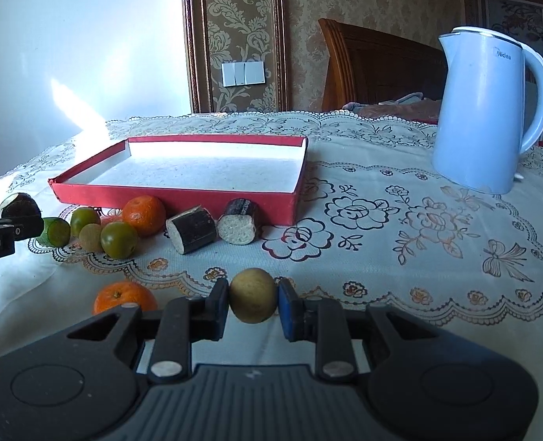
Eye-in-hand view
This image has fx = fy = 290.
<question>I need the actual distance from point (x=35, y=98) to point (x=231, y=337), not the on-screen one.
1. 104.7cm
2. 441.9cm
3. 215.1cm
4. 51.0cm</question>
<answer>1</answer>
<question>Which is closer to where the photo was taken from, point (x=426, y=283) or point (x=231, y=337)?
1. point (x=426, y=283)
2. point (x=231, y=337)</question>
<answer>2</answer>
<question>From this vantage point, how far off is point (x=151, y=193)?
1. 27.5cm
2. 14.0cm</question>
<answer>1</answer>
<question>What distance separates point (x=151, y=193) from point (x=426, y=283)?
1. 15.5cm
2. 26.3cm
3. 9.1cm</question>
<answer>2</answer>
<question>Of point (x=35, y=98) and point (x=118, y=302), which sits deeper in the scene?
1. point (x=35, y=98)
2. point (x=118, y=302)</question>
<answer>1</answer>
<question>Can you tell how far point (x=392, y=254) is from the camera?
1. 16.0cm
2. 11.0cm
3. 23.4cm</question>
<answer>3</answer>
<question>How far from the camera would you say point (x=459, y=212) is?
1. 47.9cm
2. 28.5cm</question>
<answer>2</answer>
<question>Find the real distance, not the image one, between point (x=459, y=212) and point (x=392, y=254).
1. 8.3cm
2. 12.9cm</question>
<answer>2</answer>
